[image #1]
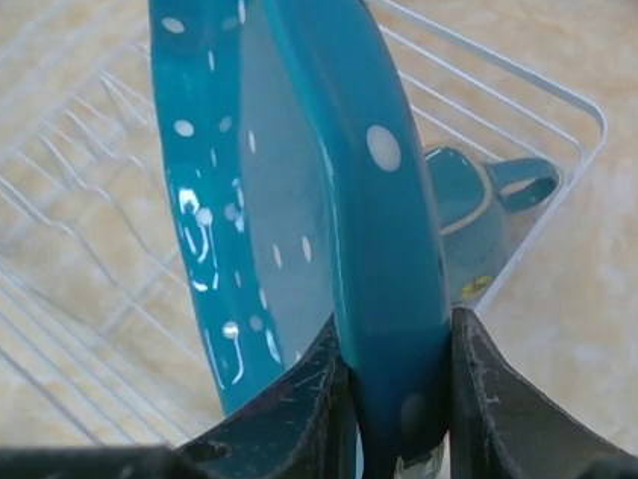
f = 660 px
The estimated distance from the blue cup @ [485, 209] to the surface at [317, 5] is 0.23 m.
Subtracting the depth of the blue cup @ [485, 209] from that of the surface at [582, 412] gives 0.07 m.
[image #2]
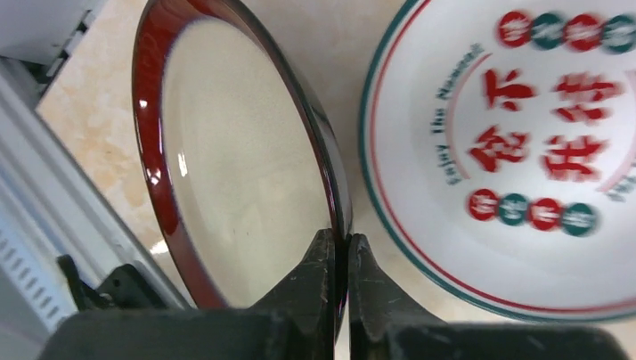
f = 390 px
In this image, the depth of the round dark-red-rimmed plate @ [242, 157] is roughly 0.20 m.
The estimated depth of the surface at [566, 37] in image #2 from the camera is 0.19 m.
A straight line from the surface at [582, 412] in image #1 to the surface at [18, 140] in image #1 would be 0.49 m long.
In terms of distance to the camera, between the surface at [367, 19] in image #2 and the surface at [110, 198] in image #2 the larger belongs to the surface at [110, 198] in image #2.
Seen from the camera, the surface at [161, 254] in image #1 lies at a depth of 0.51 m.
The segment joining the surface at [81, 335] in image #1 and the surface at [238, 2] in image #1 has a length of 0.35 m.
